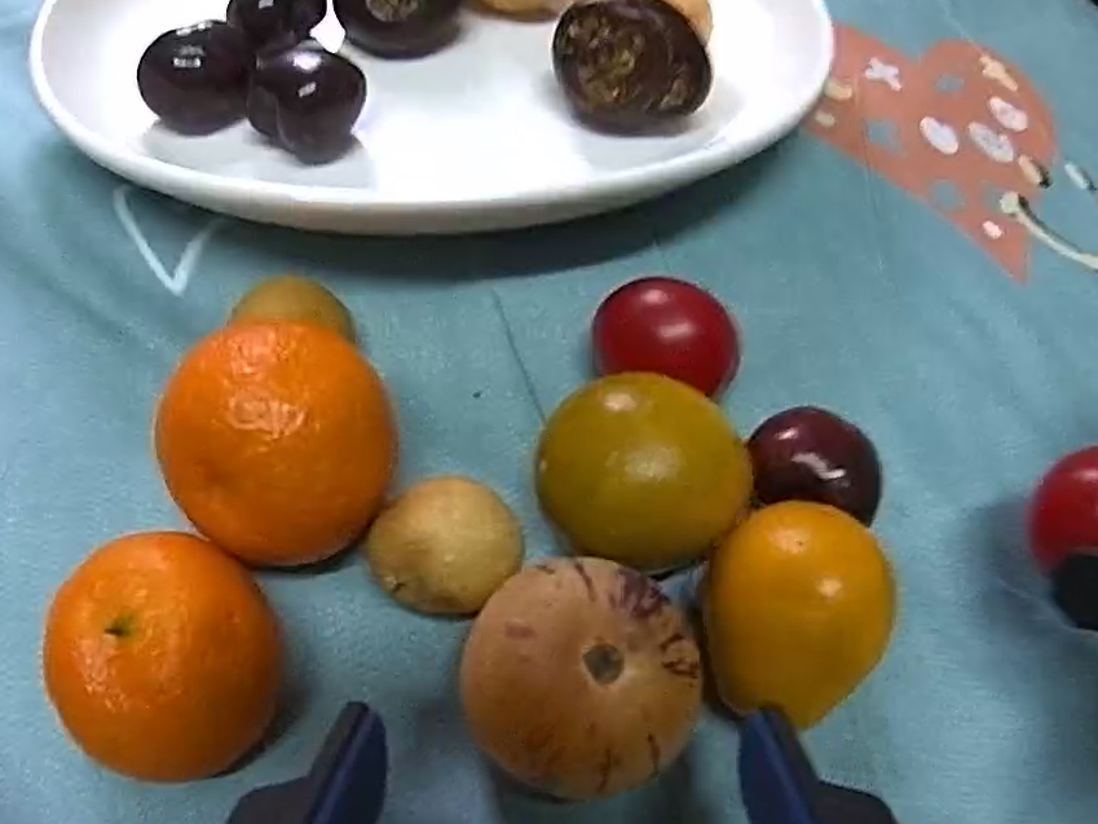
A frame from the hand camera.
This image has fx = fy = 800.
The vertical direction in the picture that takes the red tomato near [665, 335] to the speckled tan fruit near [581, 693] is down.
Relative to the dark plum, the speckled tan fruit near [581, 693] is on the left in the image.
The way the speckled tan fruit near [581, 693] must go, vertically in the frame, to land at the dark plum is up.
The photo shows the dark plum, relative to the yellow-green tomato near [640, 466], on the right.
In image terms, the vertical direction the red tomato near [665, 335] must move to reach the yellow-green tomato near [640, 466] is down.
